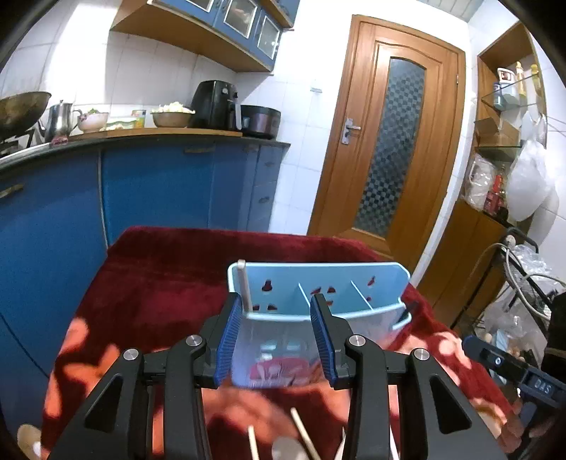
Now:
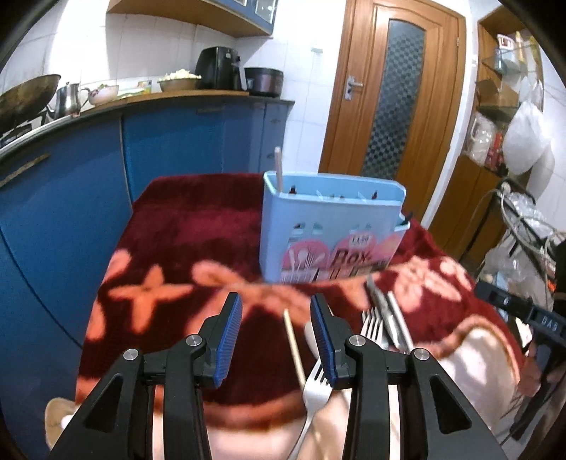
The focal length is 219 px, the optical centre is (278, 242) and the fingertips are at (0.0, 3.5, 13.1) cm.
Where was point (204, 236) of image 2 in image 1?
[168, 317]
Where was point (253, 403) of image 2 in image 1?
out of view
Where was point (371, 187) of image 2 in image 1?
[368, 273]
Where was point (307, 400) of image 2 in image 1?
out of view
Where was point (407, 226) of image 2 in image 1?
[407, 319]
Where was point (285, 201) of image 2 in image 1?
[254, 320]
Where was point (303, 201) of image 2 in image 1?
[275, 321]
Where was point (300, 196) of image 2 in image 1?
[270, 314]
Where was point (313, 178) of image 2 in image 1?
[295, 268]
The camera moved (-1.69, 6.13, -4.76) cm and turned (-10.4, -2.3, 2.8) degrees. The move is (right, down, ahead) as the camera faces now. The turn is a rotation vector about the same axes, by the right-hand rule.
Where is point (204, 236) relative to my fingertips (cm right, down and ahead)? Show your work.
Match in image 1: (168, 317)
Lens distortion: too large to triangulate
Depth ≈ 29.4 cm
Right of the camera ≈ -10.2 cm
Down from the camera ≈ -0.8 cm
From the fingertips = (right, down, depth) - fingertips = (-10.2, -0.8, 29.4) - (0.0, 3.5, 13.1) = (-10.2, -4.3, 16.3) cm
Between the fingers? no
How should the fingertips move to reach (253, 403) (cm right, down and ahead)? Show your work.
Match in image 1: out of view, so can't triangulate
Depth ≈ 13.6 cm
Right of the camera ≈ -2.0 cm
Down from the camera ≈ 12.5 cm
From the fingertips = (right, down, depth) - fingertips = (-2.0, 12.5, 13.6) - (0.0, 3.5, 13.1) = (-2.0, 9.0, 0.5) cm
Between the fingers? no
